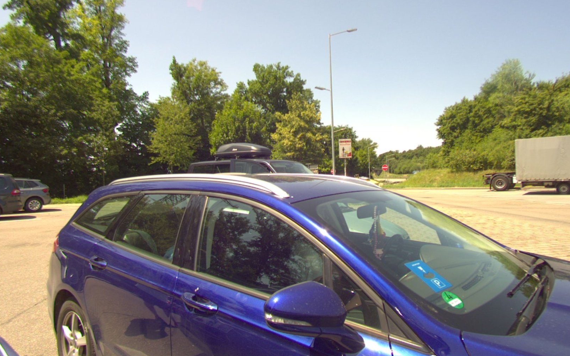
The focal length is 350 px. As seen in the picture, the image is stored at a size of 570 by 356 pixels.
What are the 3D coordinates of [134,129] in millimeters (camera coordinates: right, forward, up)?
(-16615, 38402, 5265)

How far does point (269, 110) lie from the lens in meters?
73.6

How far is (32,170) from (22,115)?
4519 mm

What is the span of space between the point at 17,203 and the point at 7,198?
386 millimetres

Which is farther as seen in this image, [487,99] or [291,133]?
[487,99]

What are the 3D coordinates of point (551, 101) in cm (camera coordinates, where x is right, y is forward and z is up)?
(2595, 3459, 728)

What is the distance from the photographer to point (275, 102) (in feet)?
234

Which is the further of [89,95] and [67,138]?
[89,95]

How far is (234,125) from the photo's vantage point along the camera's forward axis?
3529cm

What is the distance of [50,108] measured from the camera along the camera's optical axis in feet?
80.1

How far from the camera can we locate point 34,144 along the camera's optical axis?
24341 millimetres

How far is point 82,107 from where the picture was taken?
27.1 metres

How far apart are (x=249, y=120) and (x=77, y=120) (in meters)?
15.1

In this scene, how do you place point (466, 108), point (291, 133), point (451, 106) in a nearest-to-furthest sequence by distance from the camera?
point (291, 133) < point (466, 108) < point (451, 106)

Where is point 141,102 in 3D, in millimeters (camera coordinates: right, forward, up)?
(-17567, 42624, 8978)

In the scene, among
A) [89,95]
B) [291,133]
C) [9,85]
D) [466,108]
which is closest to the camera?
[291,133]

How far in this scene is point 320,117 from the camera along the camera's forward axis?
24102mm

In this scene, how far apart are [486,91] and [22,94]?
53989 mm

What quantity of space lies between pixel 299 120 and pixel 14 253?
62.6 ft

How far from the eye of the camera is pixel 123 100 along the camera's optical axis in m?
36.4

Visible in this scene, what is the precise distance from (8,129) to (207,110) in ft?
101

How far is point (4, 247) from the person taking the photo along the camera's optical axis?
303 inches

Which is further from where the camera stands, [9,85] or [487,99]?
[487,99]
